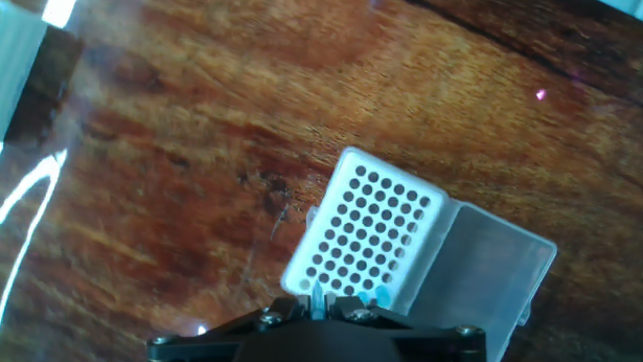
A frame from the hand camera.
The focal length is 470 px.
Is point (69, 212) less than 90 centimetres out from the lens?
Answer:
Yes
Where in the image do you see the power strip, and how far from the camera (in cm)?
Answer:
Not in this picture
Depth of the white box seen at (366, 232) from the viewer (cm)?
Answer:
35.1
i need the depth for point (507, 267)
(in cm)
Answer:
39.8
